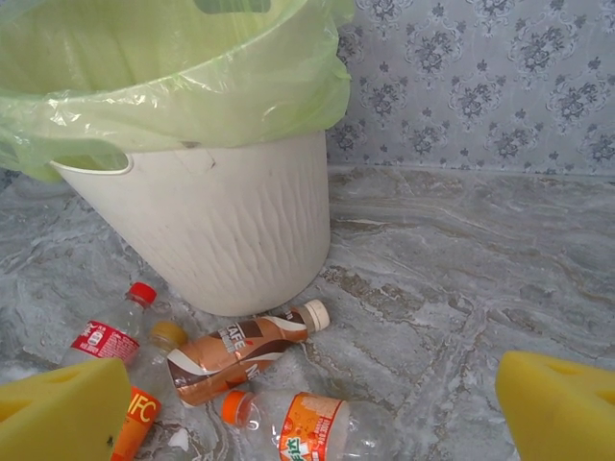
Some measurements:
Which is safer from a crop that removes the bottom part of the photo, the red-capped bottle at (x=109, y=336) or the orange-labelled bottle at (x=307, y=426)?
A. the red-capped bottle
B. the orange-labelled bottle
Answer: A. the red-capped bottle
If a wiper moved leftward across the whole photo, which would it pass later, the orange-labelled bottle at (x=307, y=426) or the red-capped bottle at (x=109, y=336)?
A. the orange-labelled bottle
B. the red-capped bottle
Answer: B. the red-capped bottle
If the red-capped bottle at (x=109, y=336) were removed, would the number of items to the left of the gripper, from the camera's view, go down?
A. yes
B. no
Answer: A. yes
